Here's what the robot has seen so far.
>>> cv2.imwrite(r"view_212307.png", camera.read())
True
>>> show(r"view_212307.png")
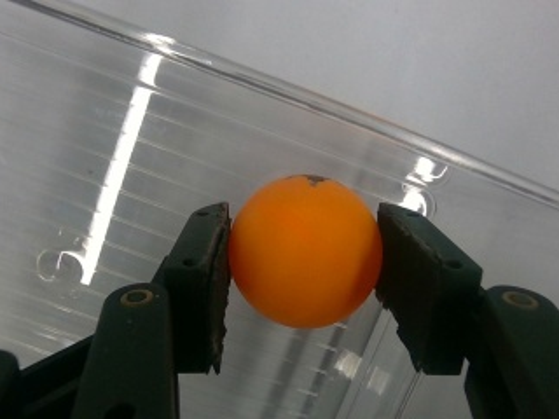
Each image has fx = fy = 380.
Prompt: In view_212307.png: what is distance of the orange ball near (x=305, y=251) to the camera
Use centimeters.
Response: 7.6 centimeters

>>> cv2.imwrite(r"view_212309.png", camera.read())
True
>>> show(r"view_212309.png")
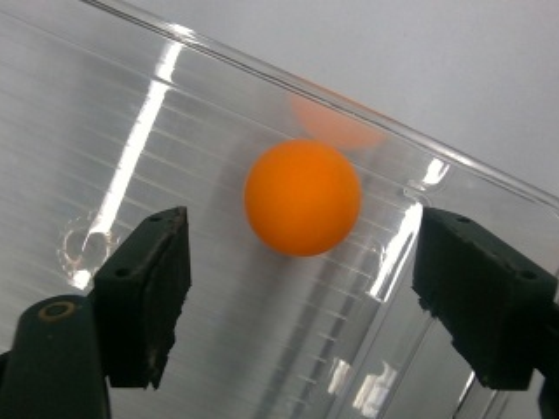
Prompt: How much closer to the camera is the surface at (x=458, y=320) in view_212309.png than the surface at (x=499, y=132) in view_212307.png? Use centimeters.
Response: 6.0 centimeters

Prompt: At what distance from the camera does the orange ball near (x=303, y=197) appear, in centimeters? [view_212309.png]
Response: 12.1 centimeters

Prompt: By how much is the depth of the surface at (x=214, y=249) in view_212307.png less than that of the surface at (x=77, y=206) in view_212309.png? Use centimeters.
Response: 8.6 centimeters

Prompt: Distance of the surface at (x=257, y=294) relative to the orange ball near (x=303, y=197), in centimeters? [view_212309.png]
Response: 6.5 centimeters

